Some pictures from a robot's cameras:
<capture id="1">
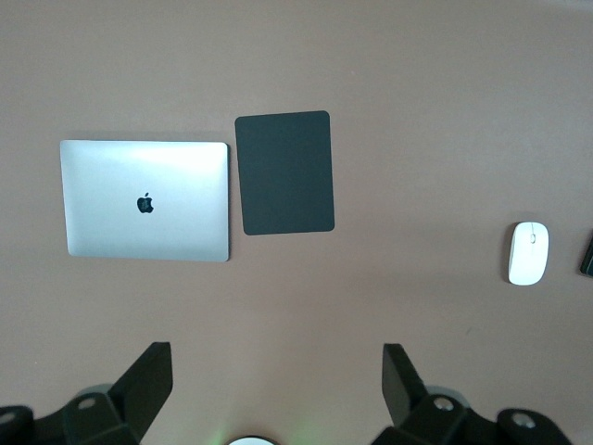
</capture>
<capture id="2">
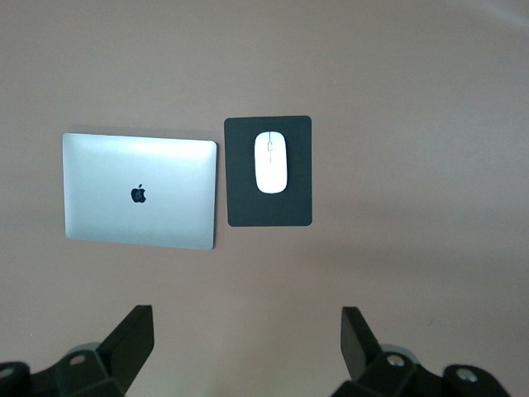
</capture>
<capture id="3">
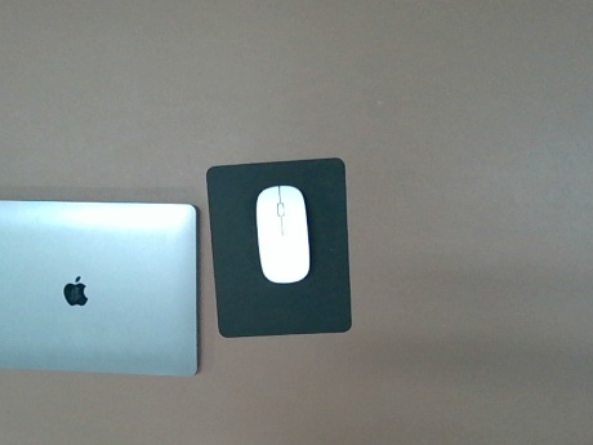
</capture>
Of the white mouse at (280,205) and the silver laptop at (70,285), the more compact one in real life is the white mouse.
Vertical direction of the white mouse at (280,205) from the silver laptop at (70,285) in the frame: up
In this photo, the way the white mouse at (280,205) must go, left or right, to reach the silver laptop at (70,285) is left.
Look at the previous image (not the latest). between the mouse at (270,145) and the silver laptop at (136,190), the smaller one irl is the mouse.
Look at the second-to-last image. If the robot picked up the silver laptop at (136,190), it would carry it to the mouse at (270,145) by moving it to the right in the frame.
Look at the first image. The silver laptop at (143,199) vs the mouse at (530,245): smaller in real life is the mouse.
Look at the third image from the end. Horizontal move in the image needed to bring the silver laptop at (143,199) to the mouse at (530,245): right.
